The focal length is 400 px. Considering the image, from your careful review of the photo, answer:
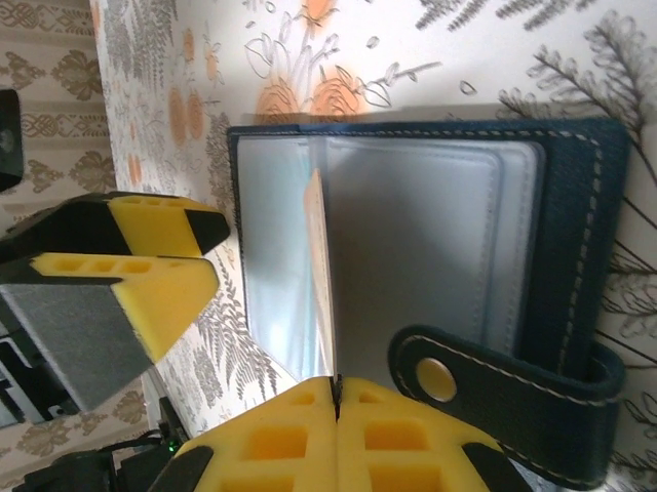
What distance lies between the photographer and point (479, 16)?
0.277 ft

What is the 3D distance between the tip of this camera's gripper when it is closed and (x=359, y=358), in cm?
3.4

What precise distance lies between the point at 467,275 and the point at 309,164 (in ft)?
0.217

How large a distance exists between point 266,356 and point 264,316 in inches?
1.75

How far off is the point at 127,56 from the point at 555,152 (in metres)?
0.423

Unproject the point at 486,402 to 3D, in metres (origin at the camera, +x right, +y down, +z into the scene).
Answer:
(0.030, 0.030, 0.077)

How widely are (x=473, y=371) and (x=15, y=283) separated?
13.9cm

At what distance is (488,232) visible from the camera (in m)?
0.084

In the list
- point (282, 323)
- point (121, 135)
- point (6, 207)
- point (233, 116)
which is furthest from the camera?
point (6, 207)

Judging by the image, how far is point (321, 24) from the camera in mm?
129

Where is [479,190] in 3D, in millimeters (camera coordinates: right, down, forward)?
(31, -12, 83)

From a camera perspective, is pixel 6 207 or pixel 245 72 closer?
pixel 245 72

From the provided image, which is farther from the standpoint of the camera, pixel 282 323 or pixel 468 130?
pixel 282 323

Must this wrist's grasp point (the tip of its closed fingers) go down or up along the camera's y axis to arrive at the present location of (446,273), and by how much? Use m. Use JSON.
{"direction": "up", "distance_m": 0.029}

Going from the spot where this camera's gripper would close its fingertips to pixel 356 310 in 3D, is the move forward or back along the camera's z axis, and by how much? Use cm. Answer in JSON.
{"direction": "forward", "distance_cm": 3.2}

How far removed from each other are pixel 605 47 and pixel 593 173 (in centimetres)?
2.1

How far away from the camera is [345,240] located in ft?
0.408

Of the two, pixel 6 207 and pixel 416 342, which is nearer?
pixel 416 342

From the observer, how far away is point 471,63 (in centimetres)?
8.8

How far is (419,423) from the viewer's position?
0.229 feet

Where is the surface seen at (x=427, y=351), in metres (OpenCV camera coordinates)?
(0.020, 0.022, 0.084)

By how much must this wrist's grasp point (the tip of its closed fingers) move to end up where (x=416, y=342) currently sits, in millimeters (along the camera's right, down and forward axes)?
(17, -15, -7)

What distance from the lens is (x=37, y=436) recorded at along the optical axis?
25.43 inches

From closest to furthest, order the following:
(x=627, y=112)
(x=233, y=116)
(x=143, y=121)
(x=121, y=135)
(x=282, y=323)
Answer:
(x=627, y=112), (x=282, y=323), (x=233, y=116), (x=143, y=121), (x=121, y=135)

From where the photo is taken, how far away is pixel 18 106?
17.3cm

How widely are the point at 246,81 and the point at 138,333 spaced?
11.6cm

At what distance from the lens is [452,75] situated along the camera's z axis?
0.092 m
